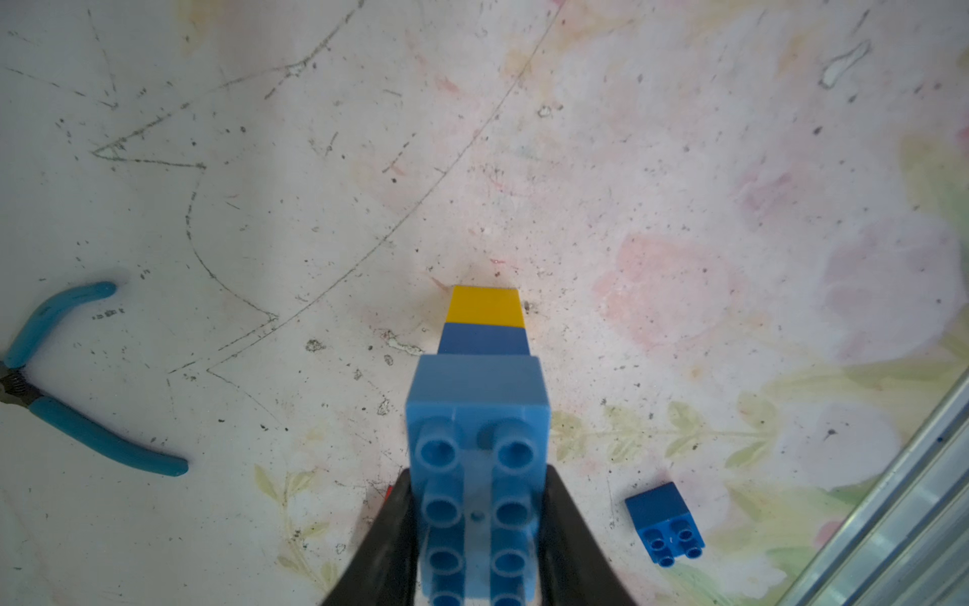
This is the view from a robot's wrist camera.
Operator: Pick the farther one: the dark blue square or the light blue oblong brick.
Robot: The dark blue square sits farther back.
Operator: Quick check: width of the dark blue square (cm)?
Robot: Close to 3.1 centimetres.
Operator: Could you tell me how far apart the dark blue square seen at (664, 521) and the light blue oblong brick seen at (478, 400) really are (cm)?
Robot: They're about 18.9 centimetres apart.
